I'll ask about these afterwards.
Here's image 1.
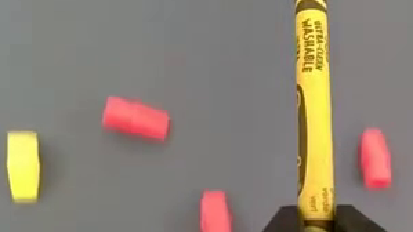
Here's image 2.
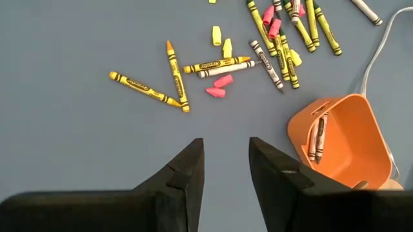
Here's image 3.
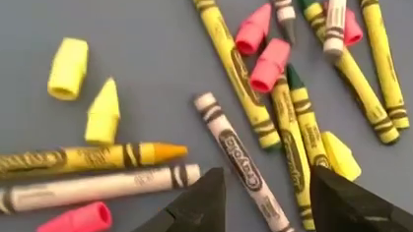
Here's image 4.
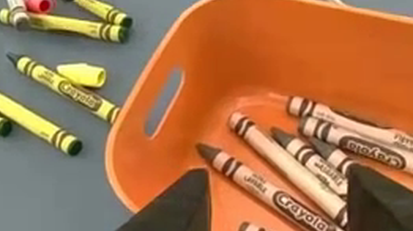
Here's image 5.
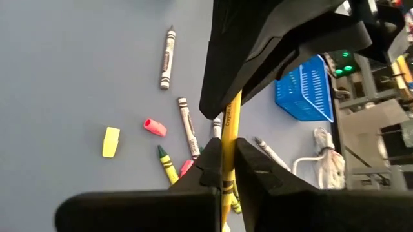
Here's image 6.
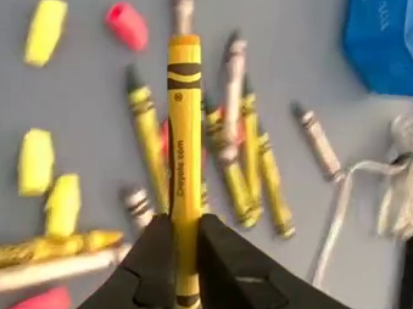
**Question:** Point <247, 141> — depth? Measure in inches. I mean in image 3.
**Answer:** The camera sees point <247, 141> at a depth of 5.6 inches.

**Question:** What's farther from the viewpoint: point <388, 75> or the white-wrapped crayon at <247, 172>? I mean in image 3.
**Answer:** Comparing point <388, 75> with the white-wrapped crayon at <247, 172>, the object at greater depth is point <388, 75>.

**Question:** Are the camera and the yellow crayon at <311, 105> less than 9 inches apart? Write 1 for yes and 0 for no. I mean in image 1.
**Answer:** 1

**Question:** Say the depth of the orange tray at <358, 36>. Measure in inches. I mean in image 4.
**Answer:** Seen from the camera, the orange tray at <358, 36> lies at a depth of 8.1 inches.

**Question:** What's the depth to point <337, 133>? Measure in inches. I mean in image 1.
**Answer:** Point <337, 133> sits 7.6 inches from the camera.

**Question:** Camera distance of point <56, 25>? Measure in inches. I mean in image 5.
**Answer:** From where the picture was taken, point <56, 25> is about 7.0 inches away.

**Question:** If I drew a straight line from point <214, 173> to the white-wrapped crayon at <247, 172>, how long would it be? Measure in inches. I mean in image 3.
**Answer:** The 3D distance between point <214, 173> and the white-wrapped crayon at <247, 172> comes to 1.5 inches.

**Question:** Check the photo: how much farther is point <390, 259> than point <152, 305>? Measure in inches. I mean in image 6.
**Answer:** The distance from the camera to point <390, 259> minus the distance to point <152, 305> comes out to 15.9 inches.

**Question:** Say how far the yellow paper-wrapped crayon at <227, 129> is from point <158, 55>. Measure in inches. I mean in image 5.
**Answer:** The distance from the yellow paper-wrapped crayon at <227, 129> to point <158, 55> is 6.5 inches.

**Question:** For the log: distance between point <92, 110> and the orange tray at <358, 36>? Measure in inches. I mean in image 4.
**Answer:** A straight line from point <92, 110> to the orange tray at <358, 36> would be 5.2 inches long.

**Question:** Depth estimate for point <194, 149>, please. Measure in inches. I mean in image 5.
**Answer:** Point <194, 149> is at a depth of 9.0 inches.

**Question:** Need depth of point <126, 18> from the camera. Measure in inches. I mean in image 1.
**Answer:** Point <126, 18> sits 8.0 inches from the camera.

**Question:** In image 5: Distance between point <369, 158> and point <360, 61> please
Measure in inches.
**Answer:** Point <360, 61> lies at a distance from point <369, 158> of about 57.9 inches.

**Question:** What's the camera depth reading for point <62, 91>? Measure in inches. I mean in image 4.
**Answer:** Point <62, 91> is at a depth of 10.5 inches.

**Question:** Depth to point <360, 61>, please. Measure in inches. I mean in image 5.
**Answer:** The z-distance from the camera to point <360, 61> is 113.7 inches.

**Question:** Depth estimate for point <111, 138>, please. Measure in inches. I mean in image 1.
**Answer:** From the lens, point <111, 138> is about 7.4 inches away.

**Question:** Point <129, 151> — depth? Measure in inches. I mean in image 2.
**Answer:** Point <129, 151> has a depth from the camera of 10.4 inches.

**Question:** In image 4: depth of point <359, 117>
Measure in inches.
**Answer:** The picture puts point <359, 117> at a depth of 9.1 inches.

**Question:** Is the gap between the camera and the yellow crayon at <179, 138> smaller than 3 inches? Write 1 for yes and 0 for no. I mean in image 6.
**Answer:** 0

